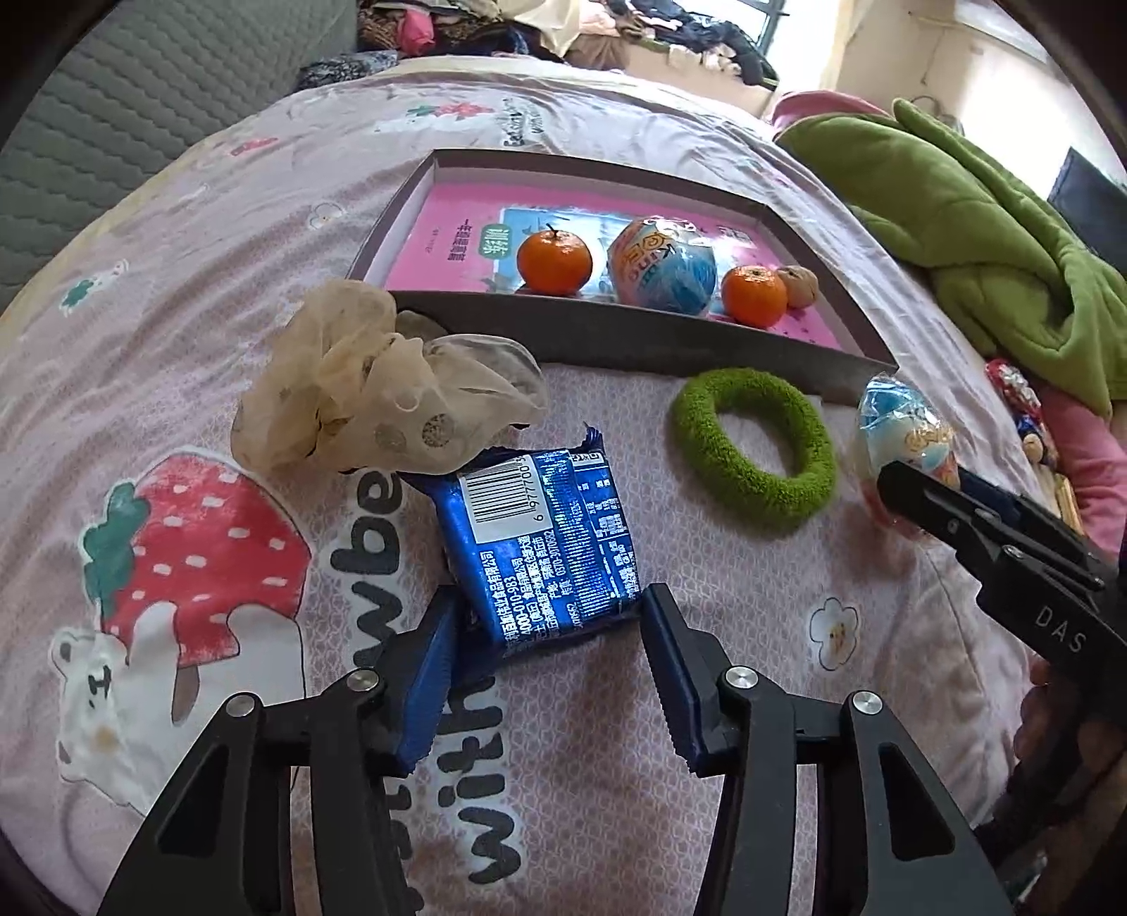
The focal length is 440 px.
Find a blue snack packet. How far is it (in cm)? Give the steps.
Location: (534, 526)
Edges: (499, 448), (552, 644)
Size in pixels = sqrt((552 - 499)^2 + (644 - 448)^2) = 203 px
True size: about 5.5 cm
Distance from the camera = focal length * true size / size in pixels = 440 * 5.5 / 203 = 11.9 cm
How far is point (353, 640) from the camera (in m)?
0.114
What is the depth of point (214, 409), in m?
0.144
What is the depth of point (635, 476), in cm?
15.6
